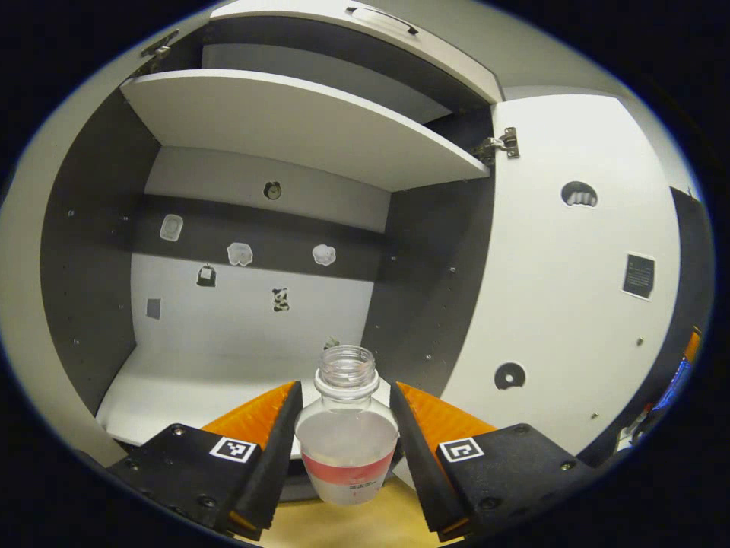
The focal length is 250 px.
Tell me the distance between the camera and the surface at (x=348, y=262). 0.463 metres
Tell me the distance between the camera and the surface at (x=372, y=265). 0.487 metres
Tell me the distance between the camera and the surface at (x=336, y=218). 0.439 metres
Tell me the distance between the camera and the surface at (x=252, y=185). 0.359 metres
